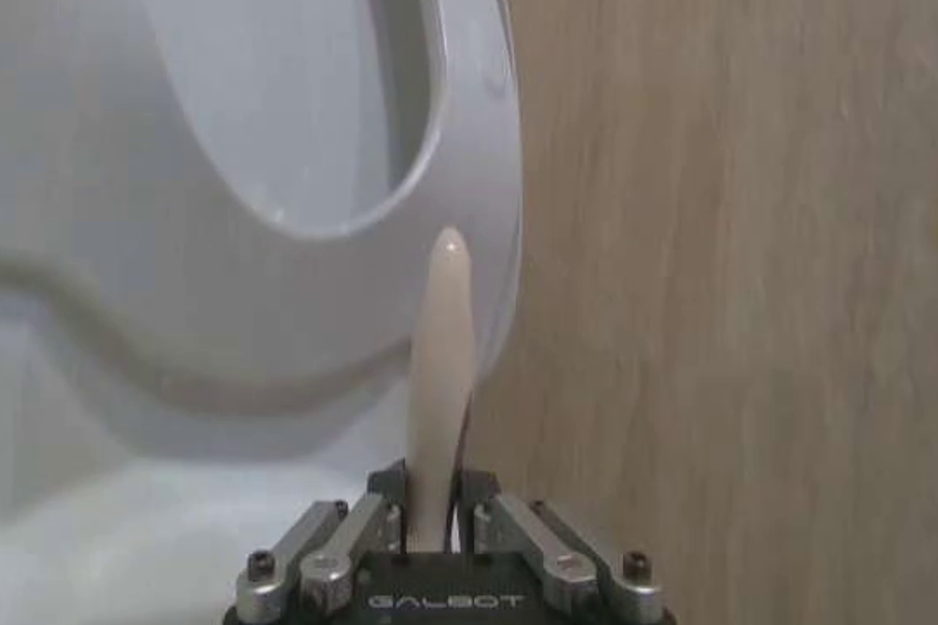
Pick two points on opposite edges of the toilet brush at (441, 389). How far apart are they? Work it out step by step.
Actual size: about 2.3 cm
Edge pixels: (408, 388), (472, 391)
Size in pixels = sqrt((472 - 408)^2 + (391 - 388)^2) = 64 px
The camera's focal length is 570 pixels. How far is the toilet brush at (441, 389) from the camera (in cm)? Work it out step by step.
Distance from the camera = focal length * actual size / size in pixels = 570 * 2.3 / 64 = 20.5 cm
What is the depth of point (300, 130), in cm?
40.1
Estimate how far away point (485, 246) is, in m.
0.404
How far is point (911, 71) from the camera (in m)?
0.521
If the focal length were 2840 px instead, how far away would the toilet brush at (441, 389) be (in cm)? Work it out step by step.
Distance from the camera = focal length * actual size / size in pixels = 2840 * 2.3 / 64 = 102.1 cm
